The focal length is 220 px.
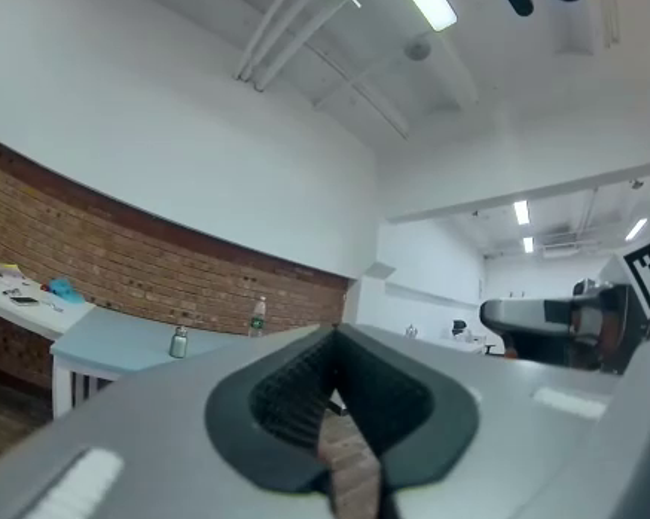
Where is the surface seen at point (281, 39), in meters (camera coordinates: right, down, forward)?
(-0.376, -1.737, 1.263)

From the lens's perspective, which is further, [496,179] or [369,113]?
[369,113]

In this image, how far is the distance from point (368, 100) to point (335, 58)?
512 millimetres

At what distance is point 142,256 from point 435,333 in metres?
4.07

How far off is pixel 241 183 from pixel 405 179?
5.447 ft

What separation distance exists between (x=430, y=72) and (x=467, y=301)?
4.61 m

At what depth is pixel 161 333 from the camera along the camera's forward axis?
109.9 centimetres

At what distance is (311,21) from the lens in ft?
3.06

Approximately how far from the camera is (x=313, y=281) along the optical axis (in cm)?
207.2

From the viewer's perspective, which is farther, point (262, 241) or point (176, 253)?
point (262, 241)

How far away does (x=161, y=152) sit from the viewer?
1144mm

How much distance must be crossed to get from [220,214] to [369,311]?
1662 millimetres

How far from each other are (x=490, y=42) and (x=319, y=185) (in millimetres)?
2040

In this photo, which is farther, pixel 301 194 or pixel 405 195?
pixel 405 195

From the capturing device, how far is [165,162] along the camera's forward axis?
1169 millimetres

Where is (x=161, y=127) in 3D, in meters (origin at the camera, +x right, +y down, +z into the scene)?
(-1.085, -0.815, 1.118)

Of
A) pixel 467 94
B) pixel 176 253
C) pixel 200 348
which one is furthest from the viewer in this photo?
pixel 467 94

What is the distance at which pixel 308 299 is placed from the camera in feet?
6.69

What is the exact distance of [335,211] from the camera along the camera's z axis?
6.846 feet

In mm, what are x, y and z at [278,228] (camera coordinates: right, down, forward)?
(-359, -237, 1709)

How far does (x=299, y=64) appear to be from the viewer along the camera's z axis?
5.016ft

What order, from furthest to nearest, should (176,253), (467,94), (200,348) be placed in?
1. (467,94)
2. (176,253)
3. (200,348)

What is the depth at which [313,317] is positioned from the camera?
207.0cm
